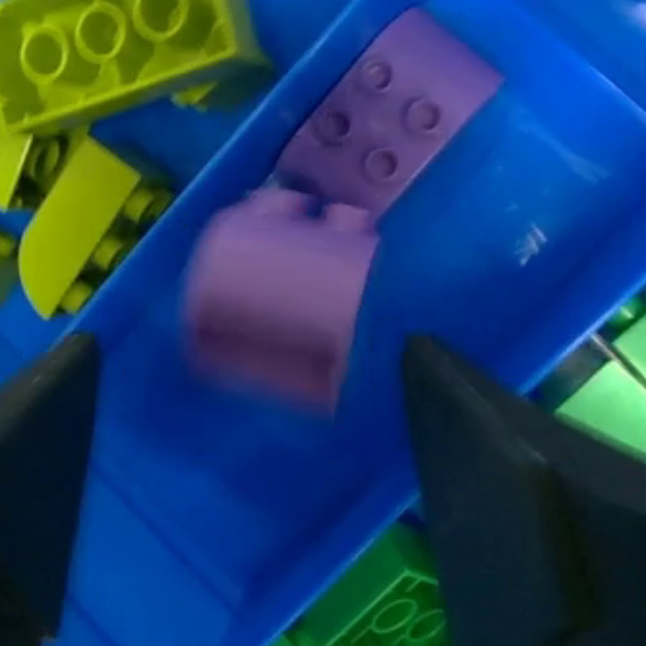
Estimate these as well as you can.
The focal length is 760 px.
From the image, the width of the purple lego brick at [418, 84] is estimated at three centimetres.
Measured in 3D, the distance from the green brick at [144, 24] to the purple lego brick at [418, 84] is seven centimetres.
The green brick at [144, 24] has a depth from the camera of seventeen centimetres.
The purple lego brick at [418, 84] sits nineteen centimetres from the camera.
Physically, the purple lego brick at [418, 84] is about five centimetres in length.
